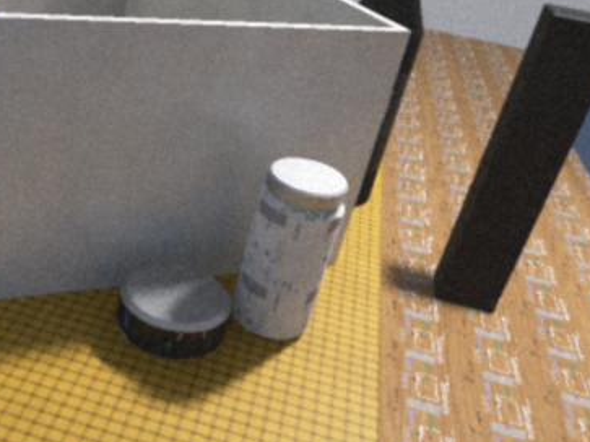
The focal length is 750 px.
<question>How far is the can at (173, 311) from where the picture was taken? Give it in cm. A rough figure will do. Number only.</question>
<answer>53</answer>
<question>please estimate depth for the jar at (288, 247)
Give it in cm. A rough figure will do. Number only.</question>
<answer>55</answer>
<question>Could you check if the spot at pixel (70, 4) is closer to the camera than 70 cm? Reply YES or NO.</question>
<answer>NO</answer>
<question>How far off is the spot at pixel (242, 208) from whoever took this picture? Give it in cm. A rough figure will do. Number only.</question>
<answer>63</answer>
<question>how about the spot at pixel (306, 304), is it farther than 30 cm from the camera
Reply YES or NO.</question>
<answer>YES</answer>
